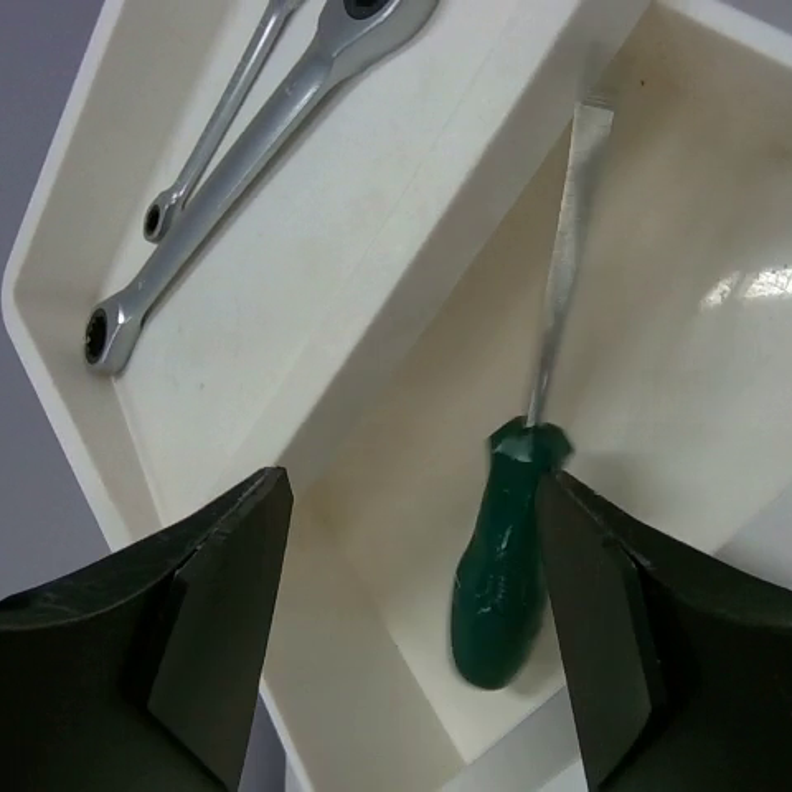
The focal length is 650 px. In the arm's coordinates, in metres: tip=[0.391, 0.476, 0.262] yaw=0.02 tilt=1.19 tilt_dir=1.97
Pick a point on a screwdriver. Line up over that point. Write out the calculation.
Screwdriver: at (502, 561)
Going straight down, the gripper lands at: (590, 490)
Gap right in the image ≈ -0.017 m
Gap up in the image ≈ -0.021 m
Image right, in the arm's axes = (cos(yaw), sin(yaw)) = (cos(0.02), sin(0.02)) = (1.000, 0.020)
Image up, in the arm's axes = (-sin(yaw), cos(yaw)) = (-0.020, 1.000)
Move = gap right × image right + gap up × image up = -0.017 × (1.000, 0.020) + (-0.021) × (-0.020, 1.000) = (-0.017, -0.021) m
New position = tip + move = (0.391, 0.476) + (-0.017, -0.021) = (0.374, 0.455) m
Length of the move = √((-0.017)² + (-0.021)²) = 0.027 m
Lined up to begin with (within 0.02 m)? 0.027 ≥ 0.02, so no
